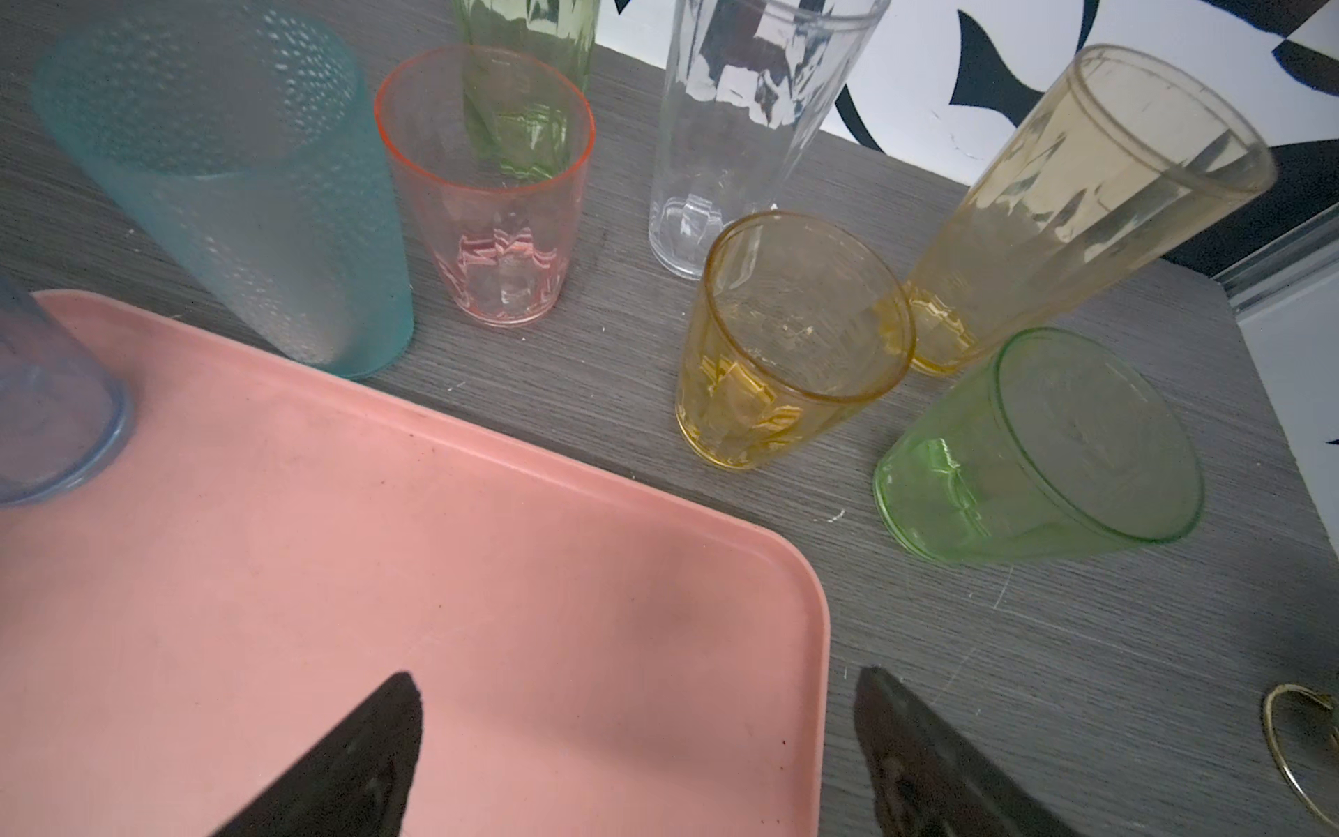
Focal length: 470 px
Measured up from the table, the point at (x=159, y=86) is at 3.9 inches.
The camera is 8.4 inches above the table.
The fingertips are 4.3 inches off the table.
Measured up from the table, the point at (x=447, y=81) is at 3.3 inches.
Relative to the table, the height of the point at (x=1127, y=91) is 5.1 inches.
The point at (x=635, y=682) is 0.0 inches above the table.
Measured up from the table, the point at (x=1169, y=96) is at 5.2 inches.
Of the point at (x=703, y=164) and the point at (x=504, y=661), the point at (x=703, y=164) is higher.
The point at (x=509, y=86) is 3.2 inches above the table.
